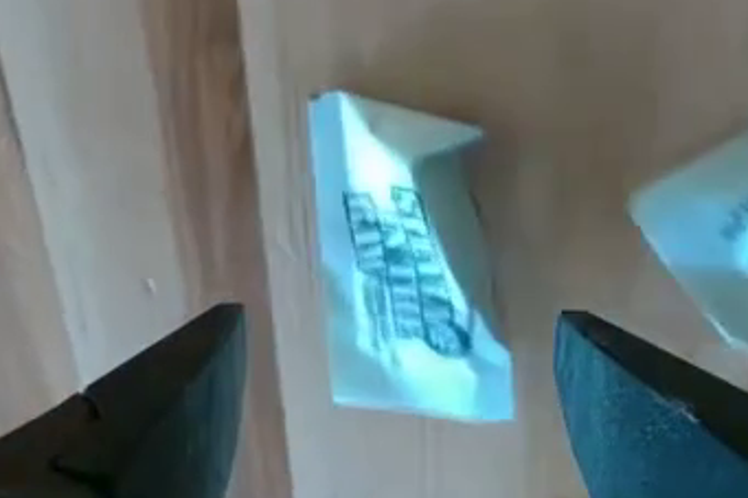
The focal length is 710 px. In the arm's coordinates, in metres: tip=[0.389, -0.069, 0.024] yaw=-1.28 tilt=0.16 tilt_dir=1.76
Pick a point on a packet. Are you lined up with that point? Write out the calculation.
Packet: at (417, 356)
Spot straight below the gripper: (417, 319)
Gap right in the picture ≈ 0.000 m
Gap up in the picture ≈ -0.007 m
Picture right, in the arm's axes = (cos(yaw), sin(yaw)) = (cos(-1.28), sin(-1.28)) = (0.287, -0.958)
Picture up, in the arm's axes = (-sin(yaw), cos(yaw)) = (0.958, 0.287)
Move = gap right × picture right + gap up × picture up = 0.000 × (0.287, -0.958) + (-0.007) × (0.958, 0.287) = (-0.007, -0.002) m
Target = tip + move = (0.389, -0.069) + (-0.007, -0.002) = (0.382, -0.071) m
Length of the move = √((-0.007)² + (-0.002)²) = 0.007 m
Lined up (within 0.02 m)? 0.007 < 0.02, so yes
